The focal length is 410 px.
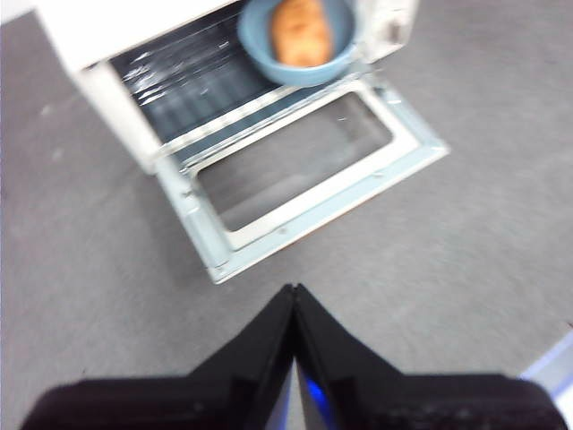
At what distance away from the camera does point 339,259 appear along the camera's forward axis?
0.455m

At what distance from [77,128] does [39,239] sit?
0.499ft

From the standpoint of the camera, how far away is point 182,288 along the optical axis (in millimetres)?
447

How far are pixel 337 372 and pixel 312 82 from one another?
0.425m

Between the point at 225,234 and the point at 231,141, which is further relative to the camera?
the point at 231,141

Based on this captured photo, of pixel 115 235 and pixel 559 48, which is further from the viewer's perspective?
pixel 559 48

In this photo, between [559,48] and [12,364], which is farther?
[559,48]

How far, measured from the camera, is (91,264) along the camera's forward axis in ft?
1.508

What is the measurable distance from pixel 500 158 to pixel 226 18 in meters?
0.381

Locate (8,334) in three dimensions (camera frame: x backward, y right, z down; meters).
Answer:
(-0.432, -0.302, 0.126)

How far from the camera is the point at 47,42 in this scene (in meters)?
0.586

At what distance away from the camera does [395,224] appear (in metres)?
0.469

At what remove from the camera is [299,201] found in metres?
0.436

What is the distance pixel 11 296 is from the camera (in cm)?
44.8

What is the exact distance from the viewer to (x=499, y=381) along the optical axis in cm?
5.6

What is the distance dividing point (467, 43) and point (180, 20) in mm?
419

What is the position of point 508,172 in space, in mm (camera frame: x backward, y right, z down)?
(-490, 257, -52)

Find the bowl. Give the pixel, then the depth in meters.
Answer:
(309, 74), 0.445 meters
